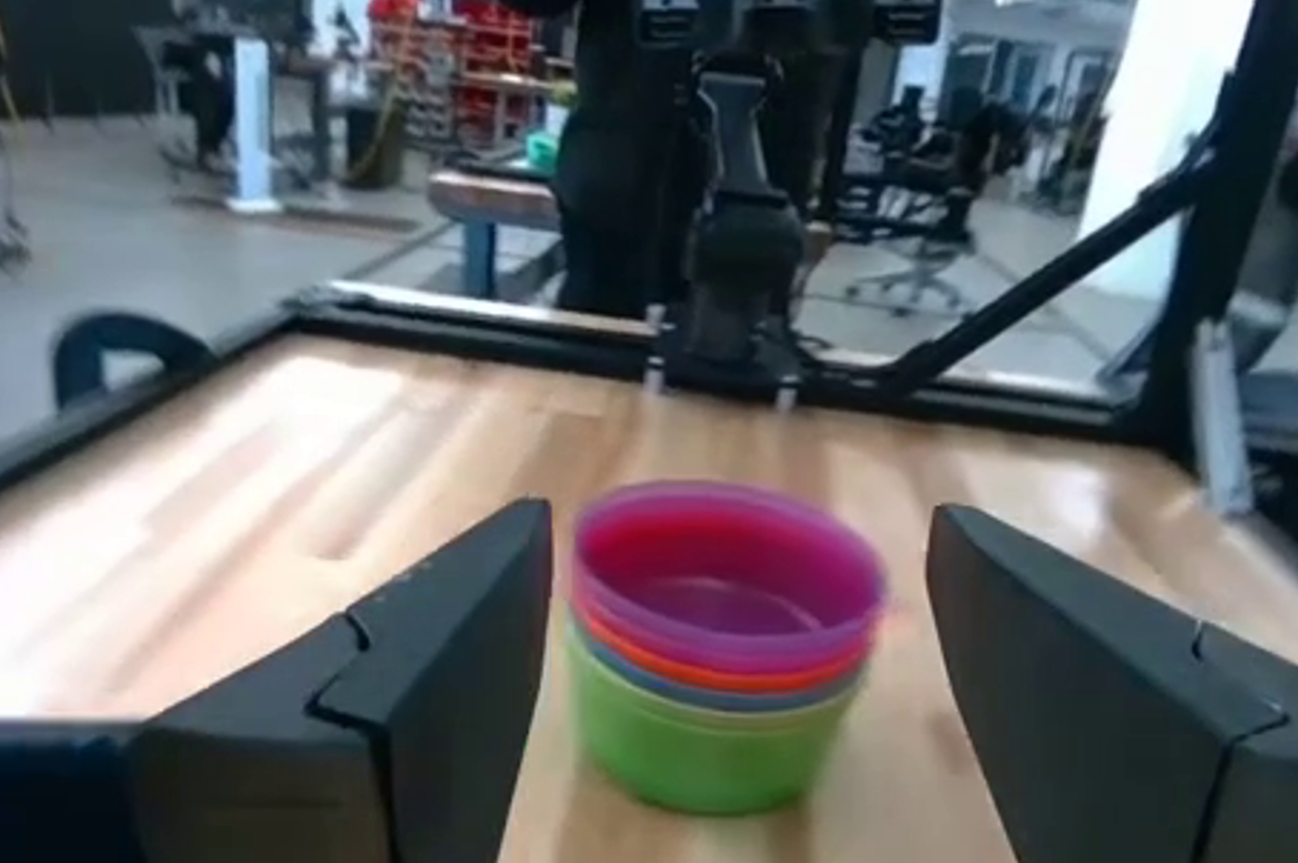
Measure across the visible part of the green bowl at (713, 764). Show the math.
Real size ≈ 9.2 cm
Opposite edges: (574, 712), (821, 761)
Size in the image = √((821 − 574)² + (761 − 712)²) = 252 px
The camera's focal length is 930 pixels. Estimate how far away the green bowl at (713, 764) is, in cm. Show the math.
Distance from the camera = focal length × real size / size in the image = 930 × 9.2 / 252 = 34.0 cm
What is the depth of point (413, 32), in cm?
519.6
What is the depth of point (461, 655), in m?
0.073
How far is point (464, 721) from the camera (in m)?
0.075
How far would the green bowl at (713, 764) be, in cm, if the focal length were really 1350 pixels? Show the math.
Distance from the camera = focal length × real size / size in the image = 1350 × 9.2 / 252 = 49.3 cm
